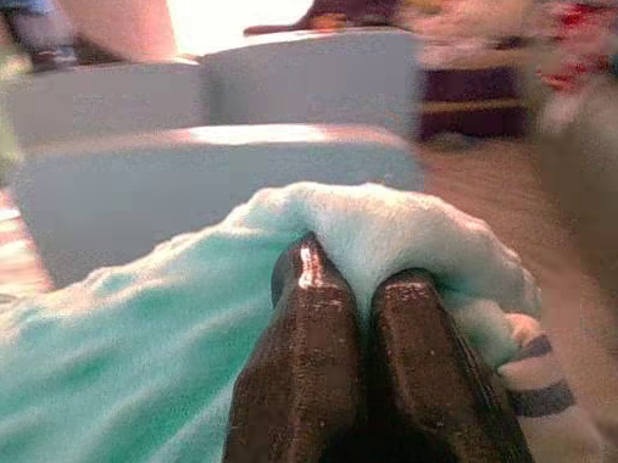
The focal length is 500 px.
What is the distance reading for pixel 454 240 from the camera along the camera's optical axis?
88 millimetres

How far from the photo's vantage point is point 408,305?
7.1 centimetres

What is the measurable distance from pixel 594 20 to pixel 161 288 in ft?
3.99

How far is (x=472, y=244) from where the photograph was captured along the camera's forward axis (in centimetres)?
9.2

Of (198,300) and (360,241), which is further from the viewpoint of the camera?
(198,300)

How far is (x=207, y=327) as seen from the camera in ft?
0.34

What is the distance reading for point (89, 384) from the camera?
0.10 meters

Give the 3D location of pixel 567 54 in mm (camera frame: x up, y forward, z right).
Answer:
(374, 1047, 546)

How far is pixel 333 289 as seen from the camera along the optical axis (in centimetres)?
7.4

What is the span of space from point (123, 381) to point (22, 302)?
0.06 metres

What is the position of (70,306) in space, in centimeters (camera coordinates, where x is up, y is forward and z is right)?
(-1.9, 12.6, -6.0)

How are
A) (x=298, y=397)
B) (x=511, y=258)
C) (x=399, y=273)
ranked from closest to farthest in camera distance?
1. (x=298, y=397)
2. (x=399, y=273)
3. (x=511, y=258)

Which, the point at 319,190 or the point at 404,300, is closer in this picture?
the point at 404,300

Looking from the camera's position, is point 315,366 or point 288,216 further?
point 288,216

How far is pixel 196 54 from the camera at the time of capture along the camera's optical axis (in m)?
0.78

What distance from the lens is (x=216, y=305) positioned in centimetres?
10.8

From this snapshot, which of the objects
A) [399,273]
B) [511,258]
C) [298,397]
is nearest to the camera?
[298,397]

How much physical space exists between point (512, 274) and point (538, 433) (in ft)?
0.10

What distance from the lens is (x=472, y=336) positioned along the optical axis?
0.295 feet

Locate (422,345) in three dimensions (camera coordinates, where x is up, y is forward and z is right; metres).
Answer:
(-0.015, 0.065, 0.015)

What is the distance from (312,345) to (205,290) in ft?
0.17

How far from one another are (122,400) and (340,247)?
2.11 inches
